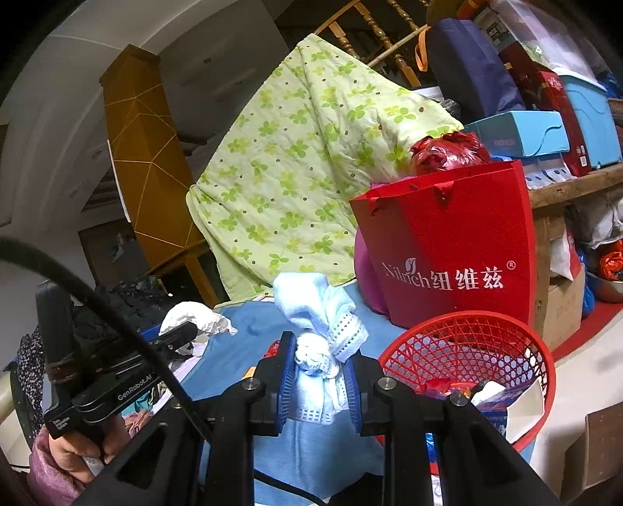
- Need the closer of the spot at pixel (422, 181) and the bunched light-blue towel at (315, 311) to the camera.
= bunched light-blue towel at (315, 311)
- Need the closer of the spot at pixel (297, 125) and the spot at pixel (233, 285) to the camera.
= spot at pixel (297, 125)
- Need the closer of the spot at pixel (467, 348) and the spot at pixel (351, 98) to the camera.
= spot at pixel (467, 348)
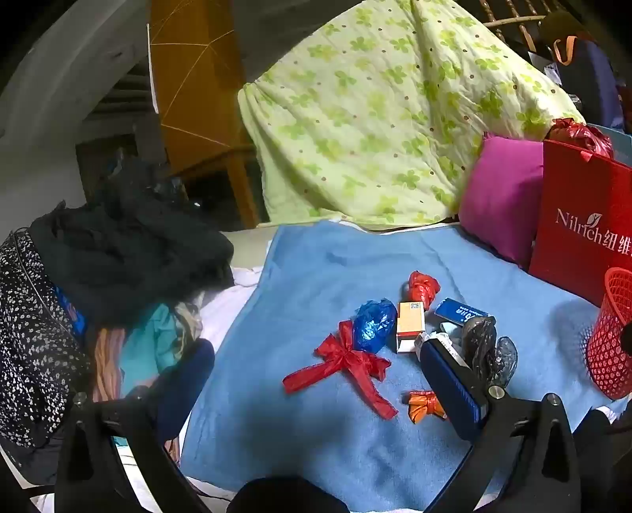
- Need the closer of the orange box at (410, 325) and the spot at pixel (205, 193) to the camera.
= orange box at (410, 325)
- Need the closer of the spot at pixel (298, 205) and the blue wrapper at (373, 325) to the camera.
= blue wrapper at (373, 325)
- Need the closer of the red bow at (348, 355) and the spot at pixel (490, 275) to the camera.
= red bow at (348, 355)
